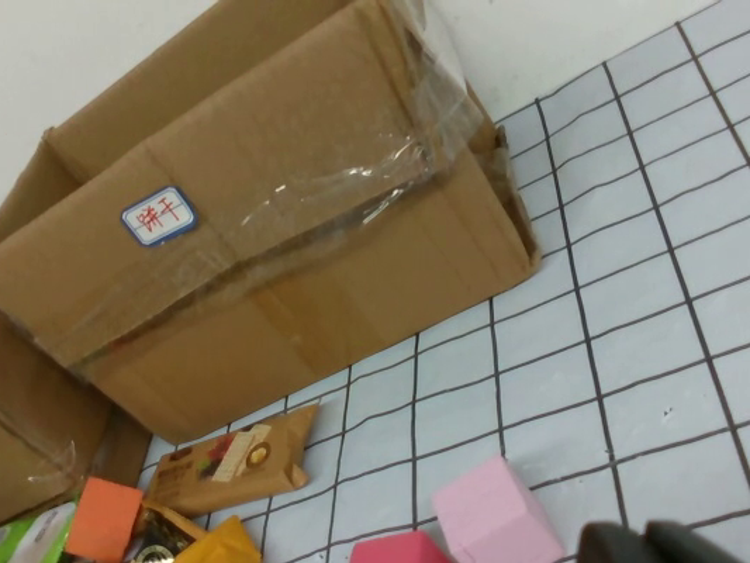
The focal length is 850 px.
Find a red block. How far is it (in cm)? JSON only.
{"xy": [107, 513], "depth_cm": 53.0}
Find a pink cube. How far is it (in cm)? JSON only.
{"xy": [494, 524], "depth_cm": 34.2}
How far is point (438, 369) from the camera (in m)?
0.478
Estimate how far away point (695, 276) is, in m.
0.410
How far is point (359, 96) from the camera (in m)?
0.399
